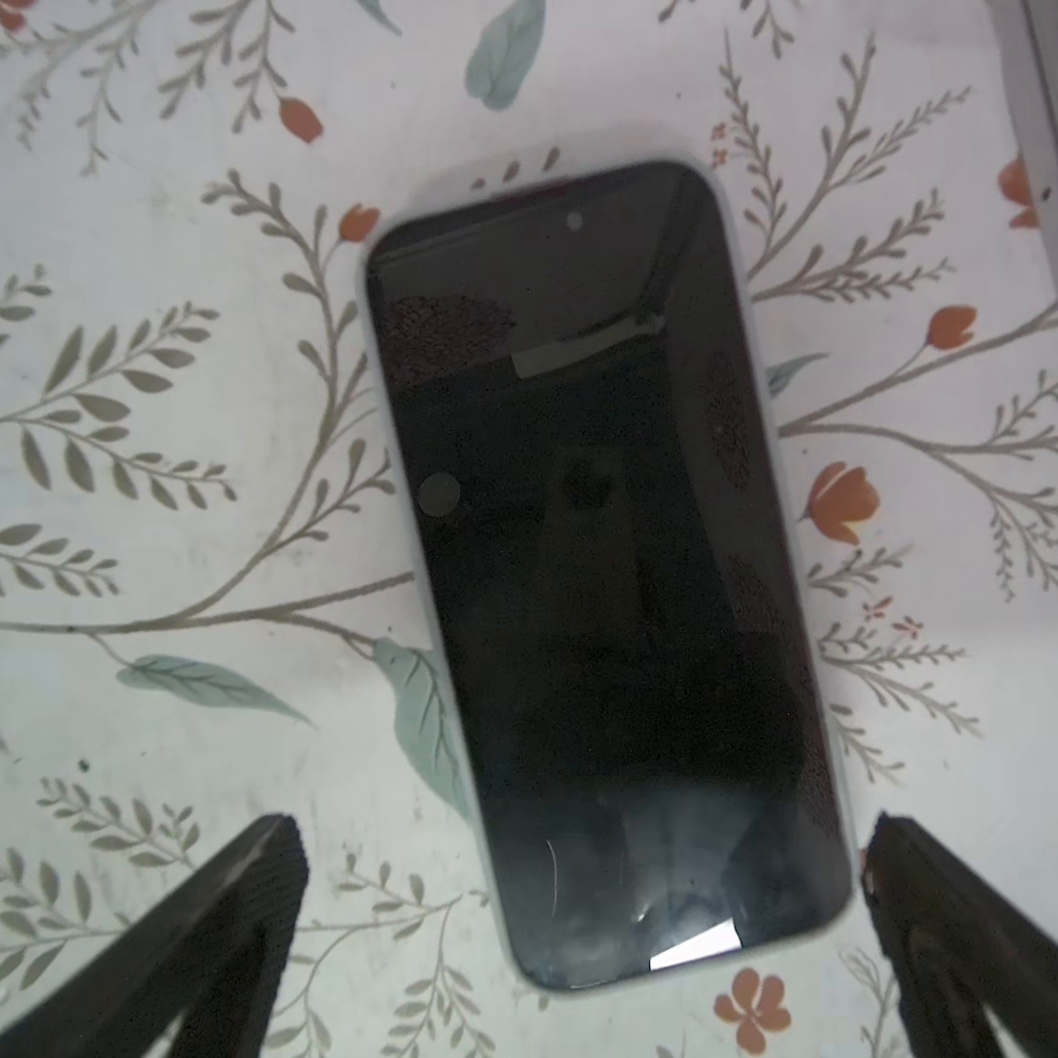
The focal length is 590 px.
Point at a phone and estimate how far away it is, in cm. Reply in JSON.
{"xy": [555, 302], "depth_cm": 11.7}
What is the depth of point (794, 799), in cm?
12.0
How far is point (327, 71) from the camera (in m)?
0.12
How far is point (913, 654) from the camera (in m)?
0.13
